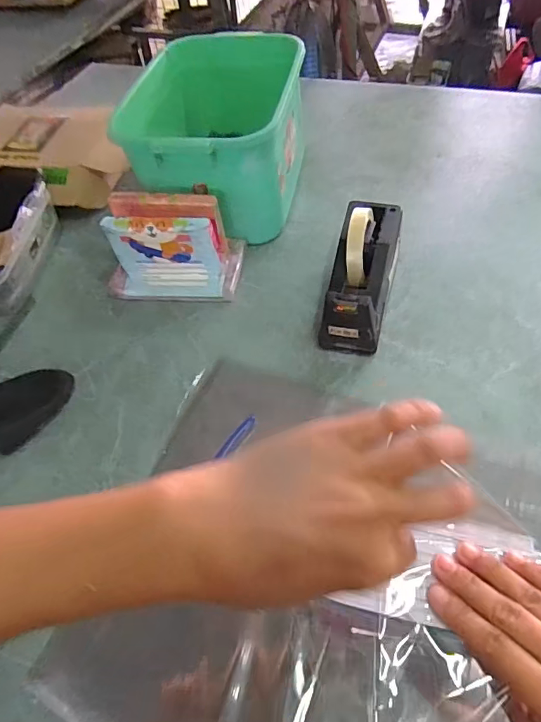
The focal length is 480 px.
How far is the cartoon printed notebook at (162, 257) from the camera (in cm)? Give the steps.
Edge pixels: (100, 221), (222, 296)
True size ≈ 19.8 cm
Apparent size = √((222 − 100)² + (296 − 221)²) = 143 px
Distance = focal length × true size ÷ apparent size = 480 × 19.8 ÷ 143 = 66.5 cm
